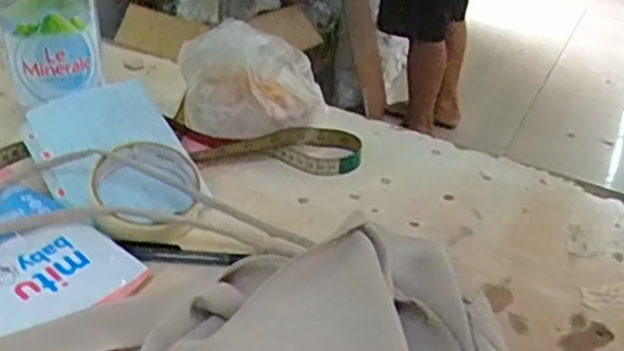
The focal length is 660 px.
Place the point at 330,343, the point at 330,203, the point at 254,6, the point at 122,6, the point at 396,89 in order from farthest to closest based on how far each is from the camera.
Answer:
the point at 396,89 > the point at 122,6 > the point at 254,6 > the point at 330,203 > the point at 330,343

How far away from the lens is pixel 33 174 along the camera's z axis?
0.52 metres

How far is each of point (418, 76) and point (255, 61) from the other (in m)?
1.57

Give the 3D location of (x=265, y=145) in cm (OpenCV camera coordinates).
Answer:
(-4.2, -2.8, 60.4)

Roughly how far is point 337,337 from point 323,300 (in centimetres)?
3.6

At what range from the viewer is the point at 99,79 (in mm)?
600

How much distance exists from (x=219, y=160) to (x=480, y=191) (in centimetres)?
23.4

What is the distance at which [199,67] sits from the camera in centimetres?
61.7

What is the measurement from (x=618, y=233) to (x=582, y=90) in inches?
81.67

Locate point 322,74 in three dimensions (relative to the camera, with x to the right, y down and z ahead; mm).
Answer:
(34, -349, 2288)

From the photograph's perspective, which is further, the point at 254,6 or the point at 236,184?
the point at 254,6

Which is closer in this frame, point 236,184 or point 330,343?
point 330,343

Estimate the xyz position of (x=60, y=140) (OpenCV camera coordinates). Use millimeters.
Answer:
(-210, -30, 546)

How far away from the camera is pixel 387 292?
40.1 cm

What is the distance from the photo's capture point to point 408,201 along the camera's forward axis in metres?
0.57

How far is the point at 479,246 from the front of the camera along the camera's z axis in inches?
20.25

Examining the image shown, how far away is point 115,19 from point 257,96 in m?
1.58

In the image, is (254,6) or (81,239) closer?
(81,239)

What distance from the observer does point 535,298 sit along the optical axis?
0.47m

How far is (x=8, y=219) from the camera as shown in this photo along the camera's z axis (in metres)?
0.47

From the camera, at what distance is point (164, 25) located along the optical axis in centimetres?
176.0

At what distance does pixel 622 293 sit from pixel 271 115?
320 millimetres

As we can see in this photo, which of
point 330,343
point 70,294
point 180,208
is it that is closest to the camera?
point 330,343
